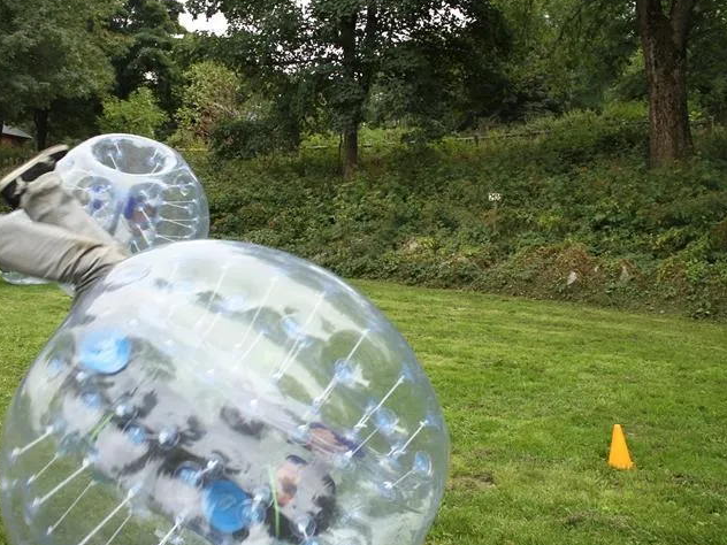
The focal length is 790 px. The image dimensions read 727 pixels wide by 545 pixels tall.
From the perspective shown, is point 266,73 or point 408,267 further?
point 266,73

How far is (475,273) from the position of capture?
633 inches

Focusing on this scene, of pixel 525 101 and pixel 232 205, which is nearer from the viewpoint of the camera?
pixel 232 205

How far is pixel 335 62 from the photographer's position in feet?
71.6

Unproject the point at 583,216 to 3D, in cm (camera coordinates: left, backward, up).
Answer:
(-470, -1703, 119)

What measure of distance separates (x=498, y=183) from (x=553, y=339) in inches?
382

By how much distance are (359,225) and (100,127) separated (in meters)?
23.4

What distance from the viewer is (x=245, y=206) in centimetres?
2288

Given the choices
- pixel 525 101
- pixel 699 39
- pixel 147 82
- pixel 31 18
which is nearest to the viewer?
pixel 699 39

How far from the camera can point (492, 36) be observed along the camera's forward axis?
22.4 metres

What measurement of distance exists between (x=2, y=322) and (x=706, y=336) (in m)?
9.55

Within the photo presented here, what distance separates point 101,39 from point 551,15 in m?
20.2

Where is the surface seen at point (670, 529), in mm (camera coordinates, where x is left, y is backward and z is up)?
(-1751, -4578, -1469)

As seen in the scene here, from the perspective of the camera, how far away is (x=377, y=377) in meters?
2.91

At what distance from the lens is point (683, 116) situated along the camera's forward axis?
1803 centimetres

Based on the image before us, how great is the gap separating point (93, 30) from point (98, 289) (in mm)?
35183

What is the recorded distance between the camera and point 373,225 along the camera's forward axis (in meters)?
19.4

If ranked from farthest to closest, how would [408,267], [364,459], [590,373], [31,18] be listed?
[31,18], [408,267], [590,373], [364,459]

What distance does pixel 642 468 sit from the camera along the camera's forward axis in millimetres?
5552

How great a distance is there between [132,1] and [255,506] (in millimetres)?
48032

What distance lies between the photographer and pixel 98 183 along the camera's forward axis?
8.81 metres

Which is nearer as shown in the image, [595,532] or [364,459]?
[364,459]

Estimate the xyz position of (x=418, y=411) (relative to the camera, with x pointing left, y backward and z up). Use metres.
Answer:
(-0.21, -3.01, -0.53)
